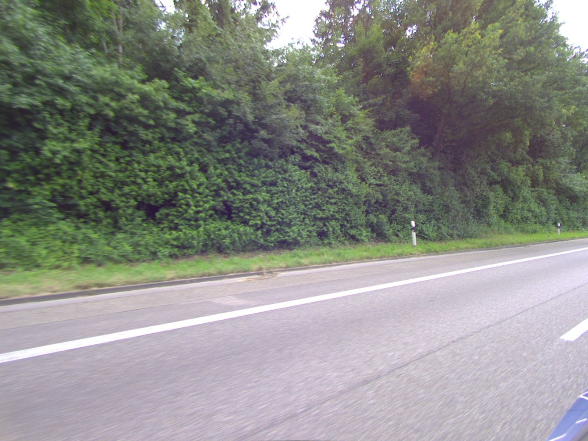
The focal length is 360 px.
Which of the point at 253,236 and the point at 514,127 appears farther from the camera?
the point at 514,127

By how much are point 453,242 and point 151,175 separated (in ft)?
48.0

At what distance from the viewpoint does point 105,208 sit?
1071 cm

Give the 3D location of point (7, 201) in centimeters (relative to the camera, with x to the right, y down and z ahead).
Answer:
(-694, -44, 893)

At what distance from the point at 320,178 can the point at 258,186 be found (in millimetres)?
2968

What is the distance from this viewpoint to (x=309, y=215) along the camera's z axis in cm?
1395

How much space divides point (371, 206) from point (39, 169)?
13.2 m

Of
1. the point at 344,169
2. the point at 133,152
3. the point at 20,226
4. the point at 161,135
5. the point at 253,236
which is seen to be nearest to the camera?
the point at 20,226

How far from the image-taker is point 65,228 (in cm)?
900

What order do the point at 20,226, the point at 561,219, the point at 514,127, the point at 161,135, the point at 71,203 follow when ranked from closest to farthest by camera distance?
the point at 20,226, the point at 71,203, the point at 161,135, the point at 514,127, the point at 561,219

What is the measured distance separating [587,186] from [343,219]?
35765 mm

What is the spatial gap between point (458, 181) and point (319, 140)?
45.5ft

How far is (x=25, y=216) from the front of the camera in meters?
9.03

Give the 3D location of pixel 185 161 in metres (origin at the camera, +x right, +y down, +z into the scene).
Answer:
(-3.33, -1.75, 11.27)

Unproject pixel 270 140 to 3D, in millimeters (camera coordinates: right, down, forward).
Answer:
(-842, -2758, 13127)

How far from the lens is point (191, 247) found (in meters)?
10.9

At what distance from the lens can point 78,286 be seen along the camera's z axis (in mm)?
7079

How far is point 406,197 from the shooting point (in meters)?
18.5

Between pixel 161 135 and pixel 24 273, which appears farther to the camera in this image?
pixel 161 135

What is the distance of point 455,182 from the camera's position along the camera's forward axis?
81.9 ft

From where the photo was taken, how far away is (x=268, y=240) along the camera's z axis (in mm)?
12666

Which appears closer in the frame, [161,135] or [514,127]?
[161,135]

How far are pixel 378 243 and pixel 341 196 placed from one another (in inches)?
125
